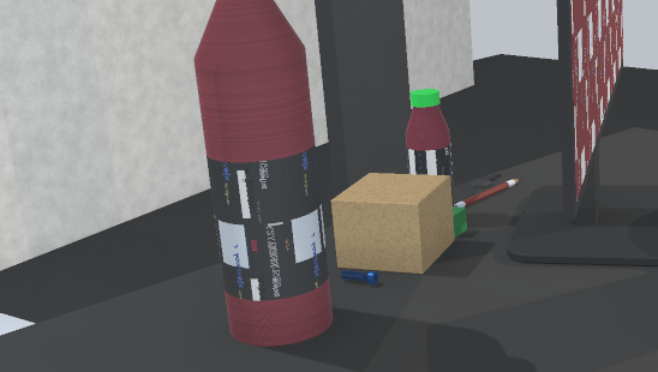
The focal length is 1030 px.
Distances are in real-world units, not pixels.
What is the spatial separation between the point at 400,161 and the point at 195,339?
1.864 metres

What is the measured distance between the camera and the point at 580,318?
32.56 inches

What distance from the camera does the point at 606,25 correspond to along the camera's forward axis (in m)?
1.004

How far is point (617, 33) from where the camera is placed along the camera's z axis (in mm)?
1157

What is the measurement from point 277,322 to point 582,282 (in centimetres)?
27.4

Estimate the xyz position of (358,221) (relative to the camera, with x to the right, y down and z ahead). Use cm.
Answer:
(2.8, 3.3, 96.7)

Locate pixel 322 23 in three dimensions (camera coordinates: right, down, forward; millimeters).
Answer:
(-16, -400, 2527)

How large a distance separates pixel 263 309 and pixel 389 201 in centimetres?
18.5

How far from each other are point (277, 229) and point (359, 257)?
185mm

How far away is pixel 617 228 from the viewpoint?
0.992 m

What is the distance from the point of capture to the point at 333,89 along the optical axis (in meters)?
2.558

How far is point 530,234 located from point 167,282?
355mm

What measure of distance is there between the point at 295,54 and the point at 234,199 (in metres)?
0.123

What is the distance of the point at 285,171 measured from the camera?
800mm

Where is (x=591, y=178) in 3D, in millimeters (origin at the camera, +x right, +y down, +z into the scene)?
(256, -8, 993)

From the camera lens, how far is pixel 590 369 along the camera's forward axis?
0.743 m

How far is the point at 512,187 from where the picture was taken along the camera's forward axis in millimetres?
1186

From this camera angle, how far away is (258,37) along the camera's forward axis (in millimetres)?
776
